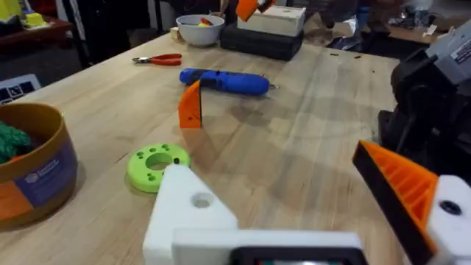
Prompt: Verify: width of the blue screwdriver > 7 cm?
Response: no

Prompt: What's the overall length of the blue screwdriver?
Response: around 20.5 cm

